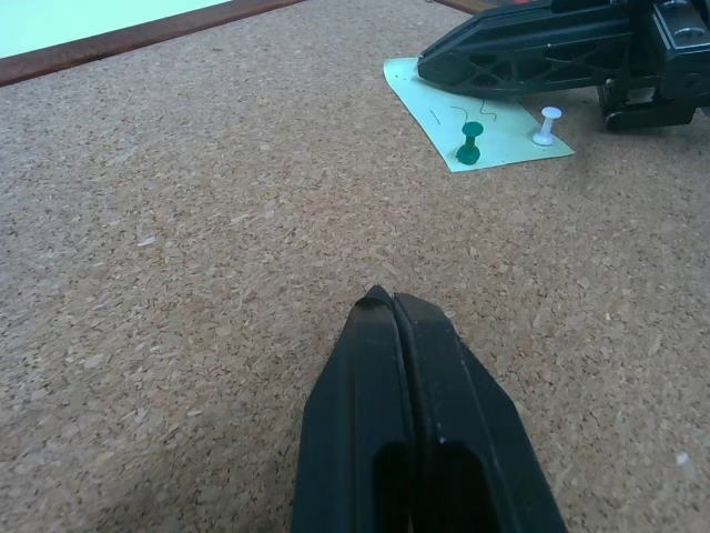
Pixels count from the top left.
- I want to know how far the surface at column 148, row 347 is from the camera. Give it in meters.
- About 0.097 meters from the camera.
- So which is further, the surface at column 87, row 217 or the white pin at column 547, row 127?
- The white pin at column 547, row 127 is the farther one.
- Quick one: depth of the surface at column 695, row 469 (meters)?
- Depth: 0.088 meters.
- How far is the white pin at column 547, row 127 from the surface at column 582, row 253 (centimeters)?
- About 6.0 centimeters, straight-line.
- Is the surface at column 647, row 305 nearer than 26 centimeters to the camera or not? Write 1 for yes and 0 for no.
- 1
